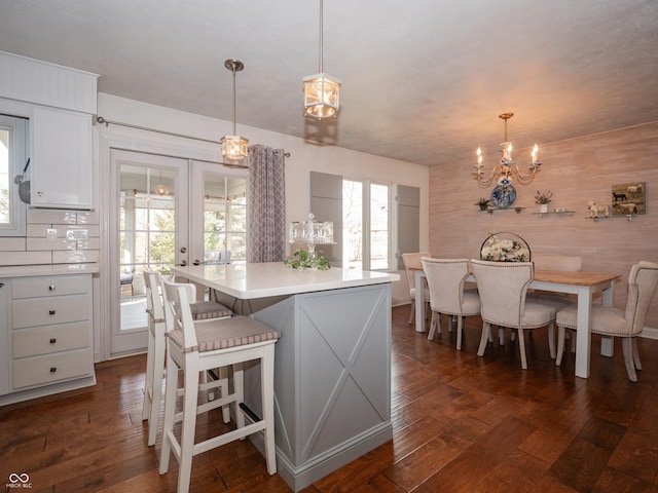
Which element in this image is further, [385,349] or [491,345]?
[491,345]

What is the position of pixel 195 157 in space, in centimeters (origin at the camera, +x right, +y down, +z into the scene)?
(-145, -97, 353)

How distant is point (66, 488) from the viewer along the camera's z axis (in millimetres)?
1513

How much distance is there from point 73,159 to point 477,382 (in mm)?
3730

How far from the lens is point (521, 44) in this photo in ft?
7.38

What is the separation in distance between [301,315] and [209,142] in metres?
2.84

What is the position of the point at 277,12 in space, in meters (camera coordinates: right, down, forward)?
(-0.31, -1.42, 1.97)

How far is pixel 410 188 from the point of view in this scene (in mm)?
5684

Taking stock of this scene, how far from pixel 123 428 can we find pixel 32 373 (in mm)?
956

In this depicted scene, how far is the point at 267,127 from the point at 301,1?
216 centimetres

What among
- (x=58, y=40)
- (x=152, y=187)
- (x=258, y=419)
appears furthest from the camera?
(x=152, y=187)

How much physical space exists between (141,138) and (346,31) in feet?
7.43

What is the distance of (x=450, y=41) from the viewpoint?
2232mm

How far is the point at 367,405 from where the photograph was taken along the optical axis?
180 centimetres

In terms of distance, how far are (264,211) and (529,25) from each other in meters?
2.89

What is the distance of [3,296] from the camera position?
7.35 ft

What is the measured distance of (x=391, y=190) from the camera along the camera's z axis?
18.2ft

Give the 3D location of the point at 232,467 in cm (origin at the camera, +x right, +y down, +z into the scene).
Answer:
(-49, 113, 165)

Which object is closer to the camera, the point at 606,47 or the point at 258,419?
the point at 258,419

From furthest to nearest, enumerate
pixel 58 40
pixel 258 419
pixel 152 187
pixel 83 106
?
pixel 152 187, pixel 83 106, pixel 58 40, pixel 258 419

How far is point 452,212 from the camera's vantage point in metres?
5.70

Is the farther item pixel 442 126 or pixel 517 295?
pixel 442 126

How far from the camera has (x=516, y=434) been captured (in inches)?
75.9
